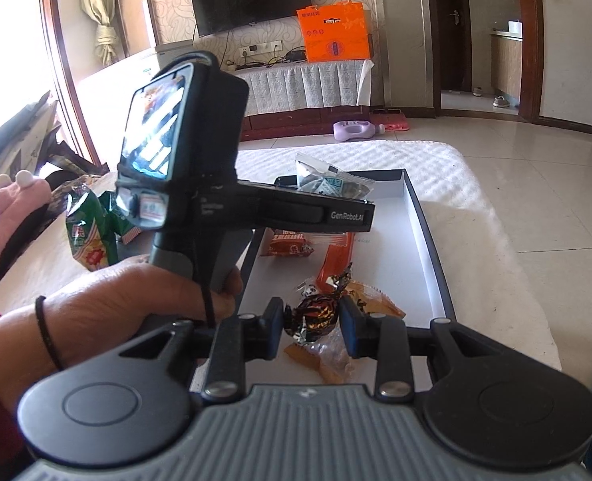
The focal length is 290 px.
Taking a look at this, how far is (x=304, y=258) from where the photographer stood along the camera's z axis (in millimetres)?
305

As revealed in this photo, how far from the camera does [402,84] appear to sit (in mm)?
1813

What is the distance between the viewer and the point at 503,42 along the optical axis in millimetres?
1907

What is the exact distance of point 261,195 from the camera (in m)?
0.166

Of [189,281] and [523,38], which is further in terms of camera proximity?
[523,38]

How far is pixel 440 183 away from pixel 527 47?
7.812 feet

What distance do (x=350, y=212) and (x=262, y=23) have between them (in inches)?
85.58

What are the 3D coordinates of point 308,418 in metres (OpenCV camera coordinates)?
(0.002, 0.034, 0.049)

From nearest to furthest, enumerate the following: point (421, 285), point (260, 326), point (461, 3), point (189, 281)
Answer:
point (260, 326)
point (189, 281)
point (421, 285)
point (461, 3)

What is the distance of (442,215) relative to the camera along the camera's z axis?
1.061 ft

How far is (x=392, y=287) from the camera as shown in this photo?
0.254 m

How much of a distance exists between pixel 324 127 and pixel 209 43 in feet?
3.802

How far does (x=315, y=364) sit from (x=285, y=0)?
7.125ft

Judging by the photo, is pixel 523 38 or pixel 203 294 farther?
pixel 523 38

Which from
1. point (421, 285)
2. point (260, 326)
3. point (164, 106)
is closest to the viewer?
point (260, 326)

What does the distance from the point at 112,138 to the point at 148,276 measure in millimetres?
2316

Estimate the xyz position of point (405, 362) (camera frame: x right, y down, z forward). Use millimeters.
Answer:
(27, 30, 65)

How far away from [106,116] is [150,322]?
7.510ft

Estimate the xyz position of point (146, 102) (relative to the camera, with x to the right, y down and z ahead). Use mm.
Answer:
(-86, -77, 141)

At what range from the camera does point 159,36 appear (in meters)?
1.812

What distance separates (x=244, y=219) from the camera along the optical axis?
16.6 cm

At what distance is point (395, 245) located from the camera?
0.974ft

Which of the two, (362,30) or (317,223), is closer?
(317,223)
